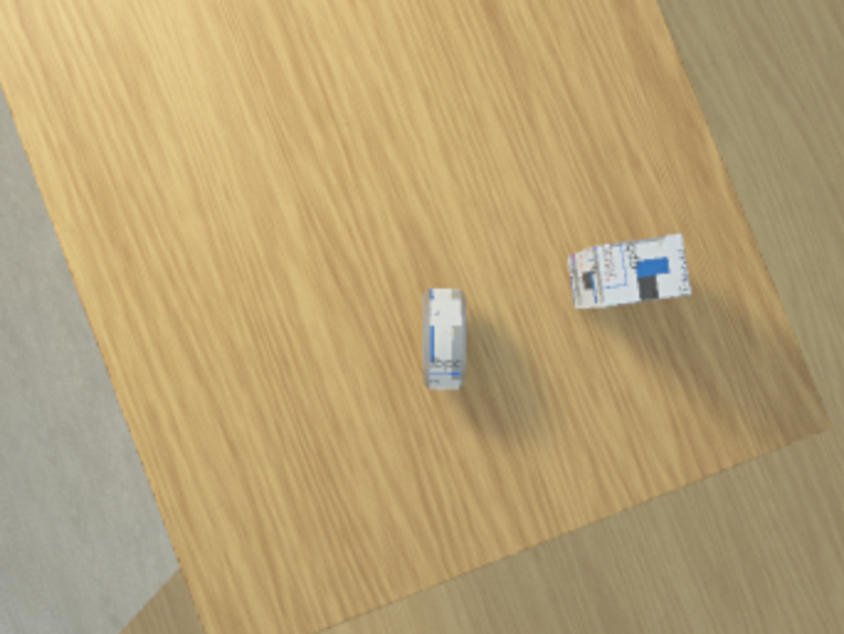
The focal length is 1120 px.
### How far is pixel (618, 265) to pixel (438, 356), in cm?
16.8

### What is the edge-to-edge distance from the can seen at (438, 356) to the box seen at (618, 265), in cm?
9.8

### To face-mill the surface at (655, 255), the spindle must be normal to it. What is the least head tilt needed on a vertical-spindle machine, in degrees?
0

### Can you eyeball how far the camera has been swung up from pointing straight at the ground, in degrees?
1

